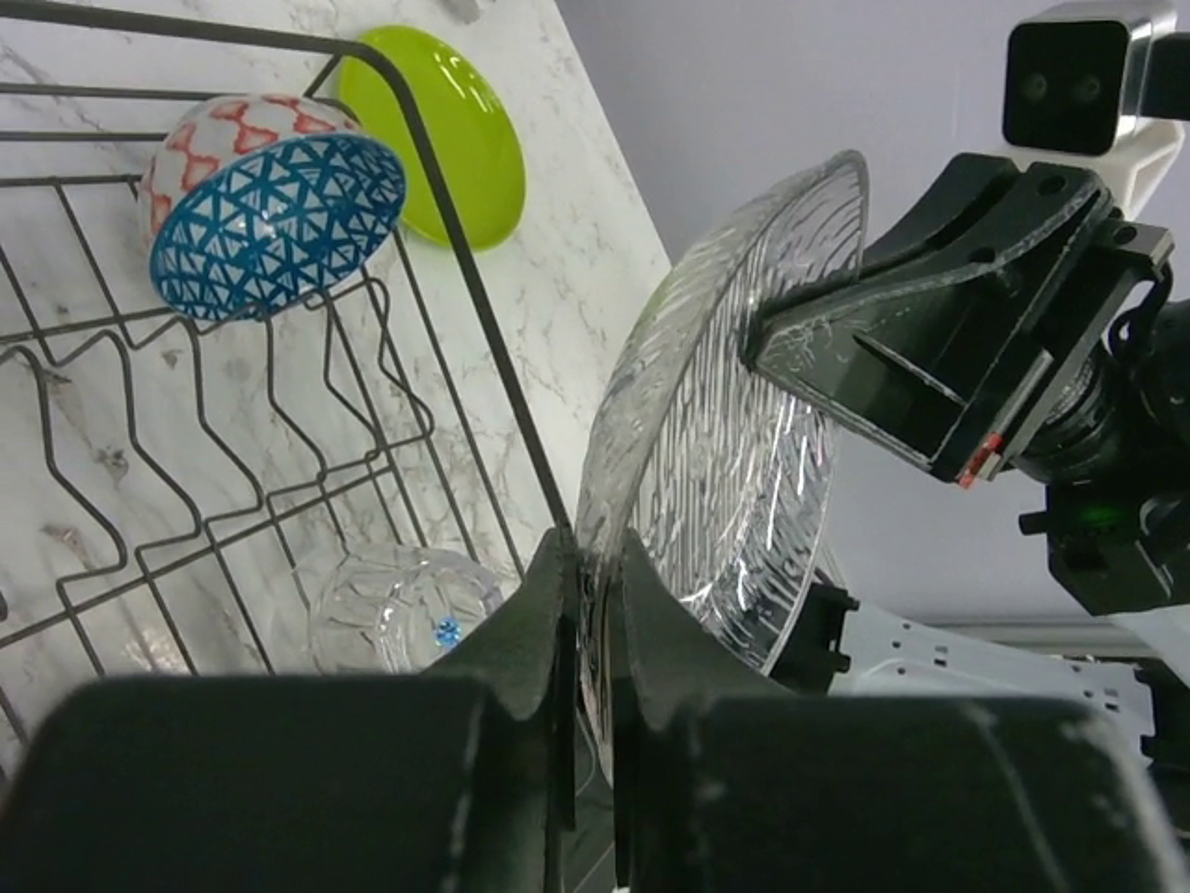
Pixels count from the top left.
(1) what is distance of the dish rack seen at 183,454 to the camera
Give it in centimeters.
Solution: About 34.8 cm from the camera.
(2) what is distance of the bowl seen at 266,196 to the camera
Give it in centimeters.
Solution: About 34.7 cm from the camera.
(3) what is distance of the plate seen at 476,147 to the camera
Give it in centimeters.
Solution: About 51.7 cm from the camera.
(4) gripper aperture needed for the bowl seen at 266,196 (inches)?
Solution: The bowl seen at 266,196: about 4.4 in.
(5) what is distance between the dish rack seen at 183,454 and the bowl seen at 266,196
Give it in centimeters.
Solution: ~13.0 cm
